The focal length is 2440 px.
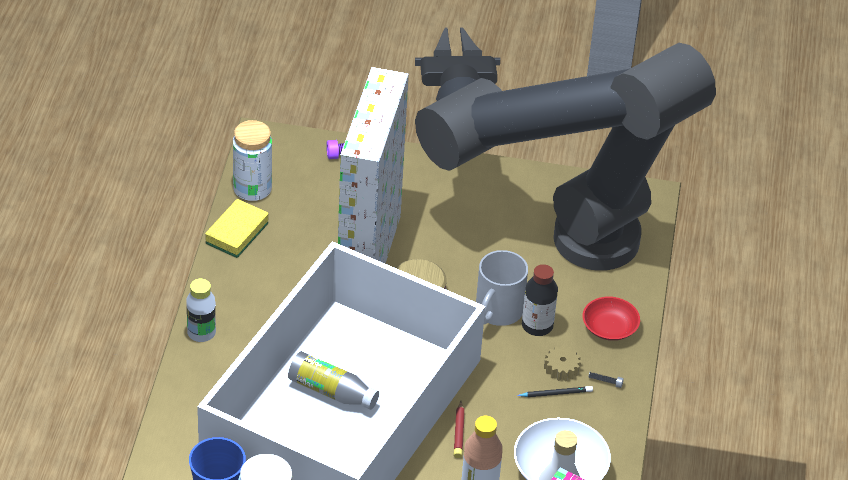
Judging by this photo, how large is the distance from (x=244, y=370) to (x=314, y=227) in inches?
16.12

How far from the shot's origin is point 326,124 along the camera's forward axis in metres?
5.42

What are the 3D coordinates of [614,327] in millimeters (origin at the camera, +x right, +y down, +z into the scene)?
(291, 134, 3739)

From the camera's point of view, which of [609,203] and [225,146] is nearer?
[609,203]

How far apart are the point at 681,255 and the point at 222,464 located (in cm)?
193.3

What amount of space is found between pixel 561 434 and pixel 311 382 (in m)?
0.47

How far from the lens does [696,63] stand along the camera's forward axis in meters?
3.53

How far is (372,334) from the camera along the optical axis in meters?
3.71

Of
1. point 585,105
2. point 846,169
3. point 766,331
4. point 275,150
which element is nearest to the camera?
point 585,105

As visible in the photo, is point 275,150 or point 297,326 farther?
point 275,150

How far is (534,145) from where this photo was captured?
5404mm

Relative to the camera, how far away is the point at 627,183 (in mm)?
3694

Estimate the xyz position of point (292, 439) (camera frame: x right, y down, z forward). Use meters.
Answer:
(-0.191, 0.290, 3.554)

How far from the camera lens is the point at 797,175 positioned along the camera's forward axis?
537.6cm

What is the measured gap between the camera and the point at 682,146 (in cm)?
542.4

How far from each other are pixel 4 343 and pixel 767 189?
1.68 meters

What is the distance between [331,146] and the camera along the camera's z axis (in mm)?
3955
